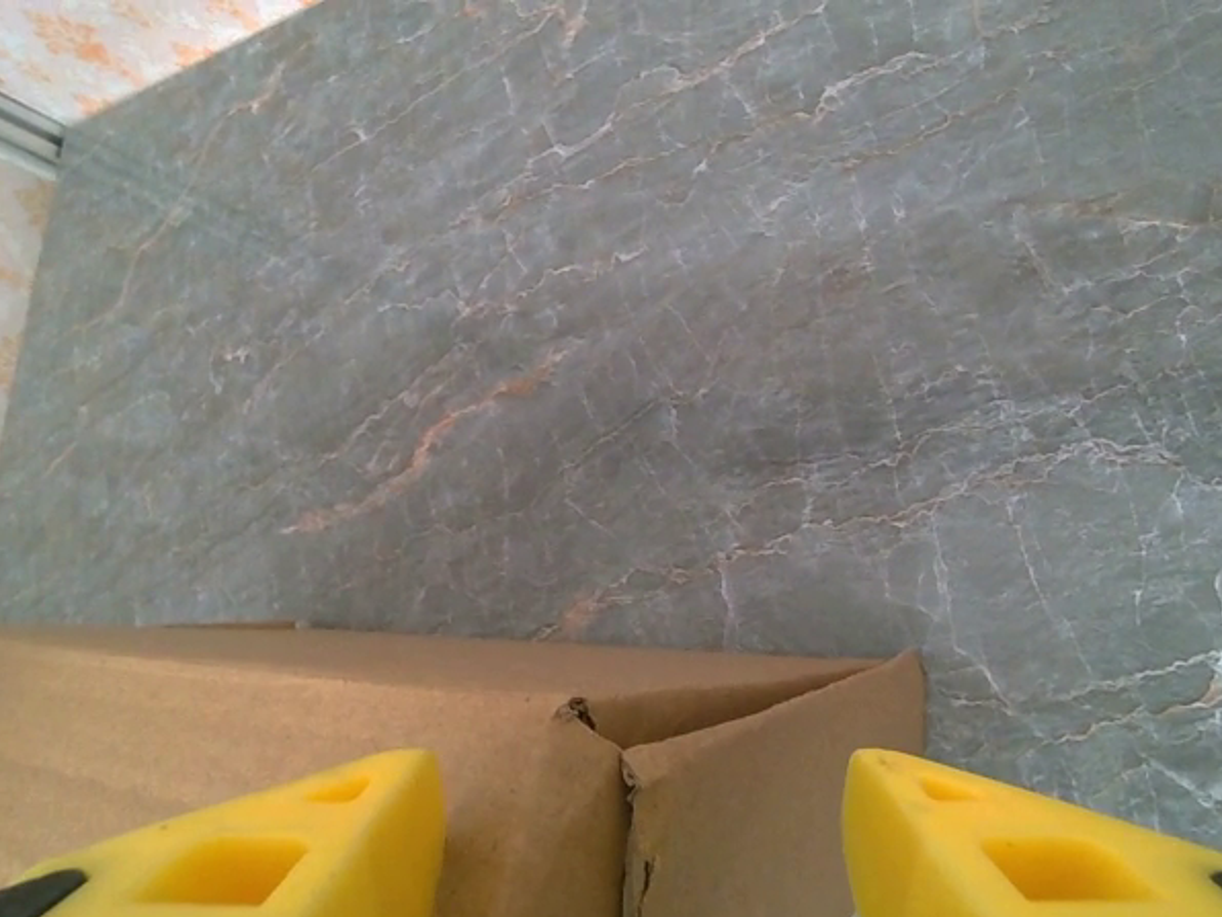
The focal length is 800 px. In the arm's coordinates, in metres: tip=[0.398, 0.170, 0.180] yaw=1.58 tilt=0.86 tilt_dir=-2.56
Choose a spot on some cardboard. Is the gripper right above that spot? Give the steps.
Cardboard: at (646, 794)
Going straight down, the gripper lands at: (946, 722)
Error right in the image ~ -0.006 m
Error up in the image ~ -0.003 m
Image right, in the arm's axes = (cos(yaw), sin(yaw)) = (cos(1.58), sin(1.58)) = (-0.009, 1.000)
Image up, in the arm's axes = (-sin(yaw), cos(yaw)) = (-1.000, -0.009)
Move = error right * image right + error up * image up = -0.006 * (-0.009, 1.000) + (-0.003) * (-1.000, -0.009) = (0.003, -0.006) m
Goal = tip + move = (0.398, 0.170) + (0.003, -0.006) = (0.401, 0.164) m
Length of the move = sqrt(0.003**2 + (-0.006)**2) = 0.007 m
Lined up (within 0.02 m)? 0.007 < 0.02, so yes
